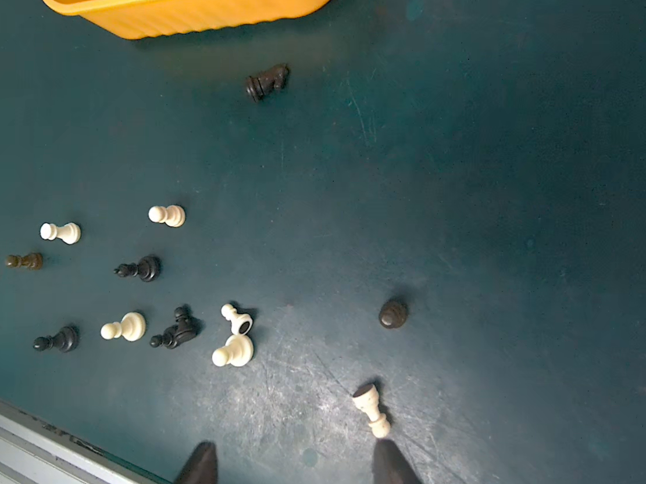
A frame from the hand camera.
If a scanner bar swept this photo starting at its right side, which would it pass over later, the dark brown pawn at (33,260) or the white pawn at (172,216)?
=> the dark brown pawn
If this photo were rotated 90 degrees counterclockwise, would the white pawn at (172,216) be above or below the dark brown pawn at (33,260)?
=> above
